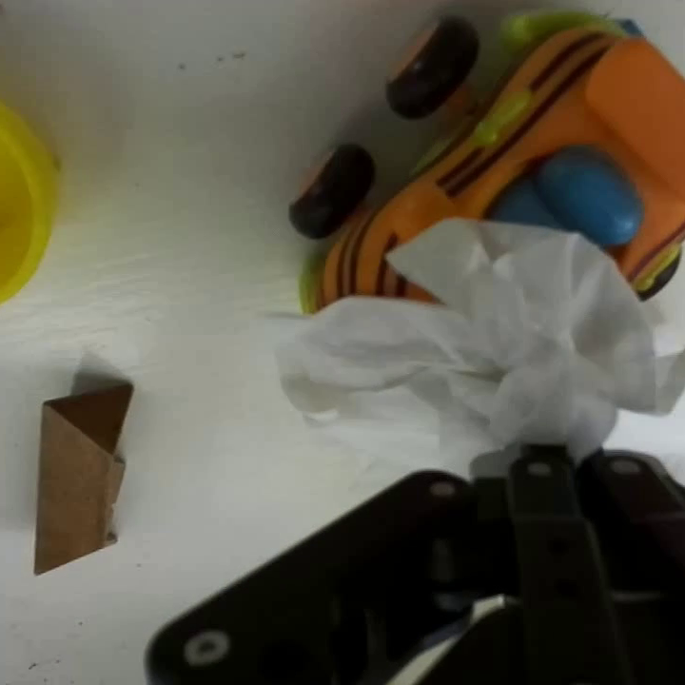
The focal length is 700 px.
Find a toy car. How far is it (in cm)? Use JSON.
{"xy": [596, 153], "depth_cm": 16.1}
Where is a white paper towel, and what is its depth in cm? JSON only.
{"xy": [512, 364], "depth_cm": 14.9}
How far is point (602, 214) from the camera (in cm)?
16.1
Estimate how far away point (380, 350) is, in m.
0.161
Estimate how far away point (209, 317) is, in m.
0.225
